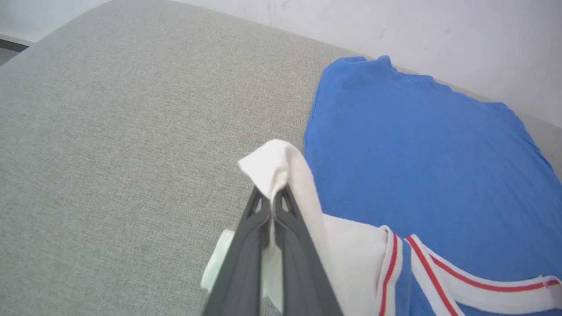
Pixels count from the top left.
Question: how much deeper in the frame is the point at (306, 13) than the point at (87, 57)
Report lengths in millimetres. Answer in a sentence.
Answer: The additional distance from the camera to the point at (306, 13), beyond the point at (87, 57), is 241 mm.

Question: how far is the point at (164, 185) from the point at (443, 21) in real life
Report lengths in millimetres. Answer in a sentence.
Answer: The straight-line distance between the point at (443, 21) and the point at (164, 185) is 608 mm.

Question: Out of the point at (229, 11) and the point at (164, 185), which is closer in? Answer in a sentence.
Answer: Comparing the point at (229, 11) with the point at (164, 185), the nearer to the camera is the point at (164, 185).

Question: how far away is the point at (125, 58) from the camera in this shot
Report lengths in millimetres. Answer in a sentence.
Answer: Along the camera's viewing axis, the point at (125, 58) is 266 mm out.

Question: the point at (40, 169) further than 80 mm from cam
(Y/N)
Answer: Y

